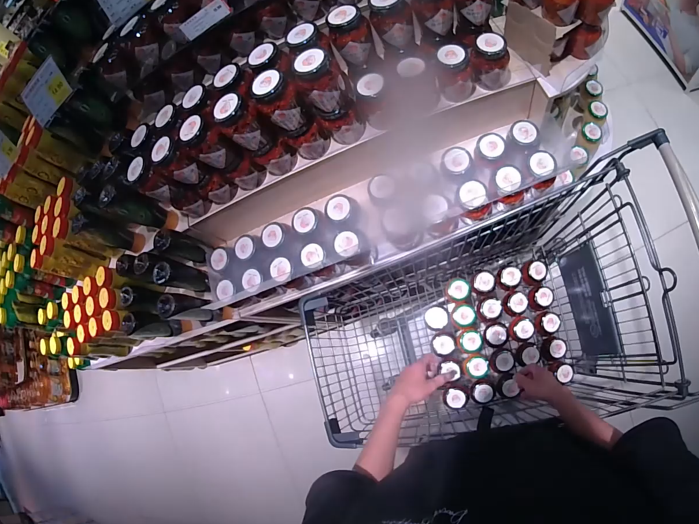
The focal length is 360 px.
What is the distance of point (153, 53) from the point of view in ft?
1.682

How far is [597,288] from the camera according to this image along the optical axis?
25.32 inches

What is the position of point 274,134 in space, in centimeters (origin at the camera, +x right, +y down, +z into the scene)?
(-13.8, -22.4, 59.7)

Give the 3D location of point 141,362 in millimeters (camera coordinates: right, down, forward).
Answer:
(-946, 460, 1367)

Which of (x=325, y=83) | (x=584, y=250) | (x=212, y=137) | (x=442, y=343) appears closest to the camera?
(x=325, y=83)

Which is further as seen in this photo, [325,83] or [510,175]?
[510,175]

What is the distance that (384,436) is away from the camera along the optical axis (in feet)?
1.698

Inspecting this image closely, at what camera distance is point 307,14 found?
55.0cm

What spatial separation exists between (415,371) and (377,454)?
0.591 ft

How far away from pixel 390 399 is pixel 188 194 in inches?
21.55

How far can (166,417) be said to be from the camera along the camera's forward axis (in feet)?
7.087

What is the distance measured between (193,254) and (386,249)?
18.64 inches

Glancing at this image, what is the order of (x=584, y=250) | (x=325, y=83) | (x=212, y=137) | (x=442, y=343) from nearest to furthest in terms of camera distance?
(x=325, y=83) → (x=212, y=137) → (x=584, y=250) → (x=442, y=343)

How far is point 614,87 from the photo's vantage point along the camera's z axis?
134.1 centimetres

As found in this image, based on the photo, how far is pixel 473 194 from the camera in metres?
0.607

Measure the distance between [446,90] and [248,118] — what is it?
359 millimetres

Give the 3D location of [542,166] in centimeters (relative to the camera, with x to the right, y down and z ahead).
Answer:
(34.9, -17.3, 56.6)

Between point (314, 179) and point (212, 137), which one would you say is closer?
point (212, 137)

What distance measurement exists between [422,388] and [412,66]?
0.559 metres

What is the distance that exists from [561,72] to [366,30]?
0.400 metres

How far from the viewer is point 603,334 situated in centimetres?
63.6

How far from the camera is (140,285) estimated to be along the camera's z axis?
32.45 inches

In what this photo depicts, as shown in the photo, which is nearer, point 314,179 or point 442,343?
point 314,179
